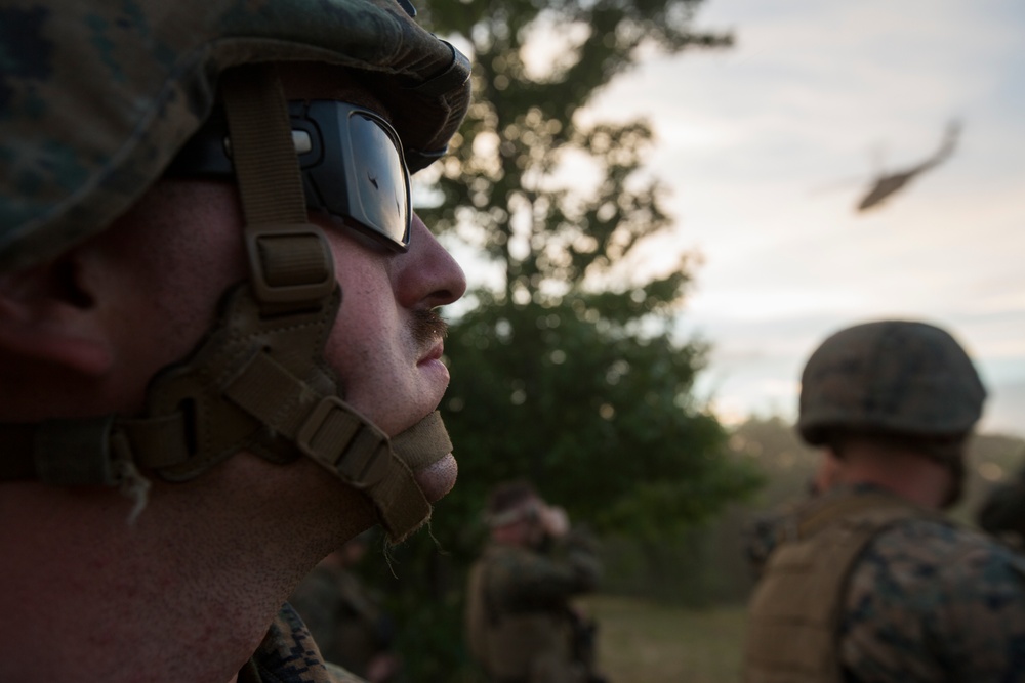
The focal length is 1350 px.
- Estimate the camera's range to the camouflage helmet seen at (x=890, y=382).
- 193.5 centimeters, roughly.
